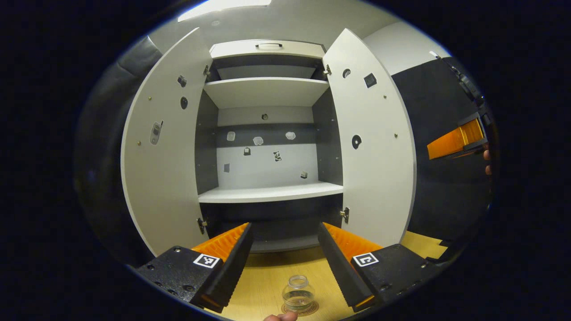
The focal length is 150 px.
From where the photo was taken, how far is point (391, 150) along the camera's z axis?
8.98 inches

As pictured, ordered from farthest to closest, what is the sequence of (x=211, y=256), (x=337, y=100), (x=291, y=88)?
(x=291, y=88) → (x=337, y=100) → (x=211, y=256)

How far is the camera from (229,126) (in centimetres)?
62.6

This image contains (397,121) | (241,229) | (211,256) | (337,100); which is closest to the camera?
(211,256)

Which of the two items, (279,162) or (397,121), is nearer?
(397,121)

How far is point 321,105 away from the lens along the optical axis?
575 mm

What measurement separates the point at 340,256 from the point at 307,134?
2.183 feet

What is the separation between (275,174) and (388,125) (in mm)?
531

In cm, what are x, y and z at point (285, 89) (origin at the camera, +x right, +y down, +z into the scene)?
(0.5, -33.7, 50.9)

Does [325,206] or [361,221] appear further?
[325,206]

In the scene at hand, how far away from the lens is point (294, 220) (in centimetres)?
59.2

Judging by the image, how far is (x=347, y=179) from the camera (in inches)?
15.54

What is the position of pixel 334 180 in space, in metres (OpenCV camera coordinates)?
(0.190, 0.079, 0.516)

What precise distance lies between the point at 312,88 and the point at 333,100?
0.11 m

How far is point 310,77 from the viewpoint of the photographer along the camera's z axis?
623mm

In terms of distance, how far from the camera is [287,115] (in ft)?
2.22

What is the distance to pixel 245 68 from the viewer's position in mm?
504

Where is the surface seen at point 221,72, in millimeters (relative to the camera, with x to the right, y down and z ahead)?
(-300, -488, 497)

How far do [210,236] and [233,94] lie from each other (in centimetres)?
62.4

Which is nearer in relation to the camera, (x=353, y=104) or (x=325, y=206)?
(x=353, y=104)

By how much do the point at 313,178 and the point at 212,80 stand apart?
697 mm

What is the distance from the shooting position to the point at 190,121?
1.066 feet

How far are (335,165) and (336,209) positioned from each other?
7.35 inches
